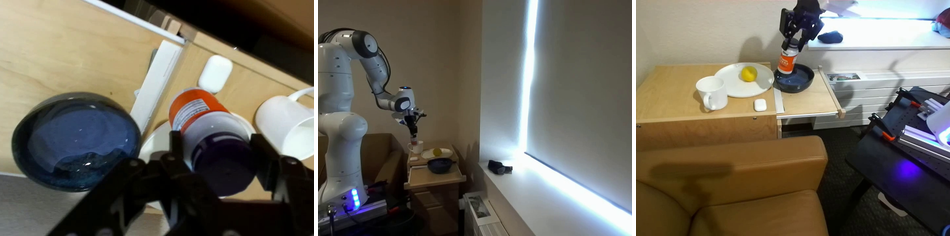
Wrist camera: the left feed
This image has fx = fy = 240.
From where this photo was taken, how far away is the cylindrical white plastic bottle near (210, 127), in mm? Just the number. 161
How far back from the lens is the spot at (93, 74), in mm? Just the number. 397
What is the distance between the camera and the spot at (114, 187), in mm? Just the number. 100
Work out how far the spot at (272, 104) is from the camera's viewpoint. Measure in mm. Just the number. 419
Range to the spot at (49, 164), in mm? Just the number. 432
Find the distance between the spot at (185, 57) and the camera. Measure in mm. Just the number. 375
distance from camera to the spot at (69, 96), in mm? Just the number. 349
